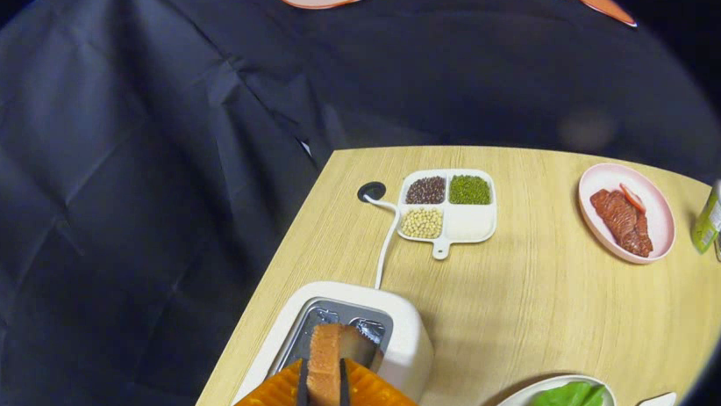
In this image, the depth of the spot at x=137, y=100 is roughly 0.523m.
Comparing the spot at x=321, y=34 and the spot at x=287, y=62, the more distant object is the spot at x=287, y=62.
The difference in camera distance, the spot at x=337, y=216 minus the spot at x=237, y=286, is -0.271m.
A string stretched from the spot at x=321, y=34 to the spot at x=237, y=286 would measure 0.843m.
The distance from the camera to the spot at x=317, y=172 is 0.956m.
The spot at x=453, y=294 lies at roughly 0.338m from the camera.
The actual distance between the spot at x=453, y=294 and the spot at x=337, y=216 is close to 0.264m.
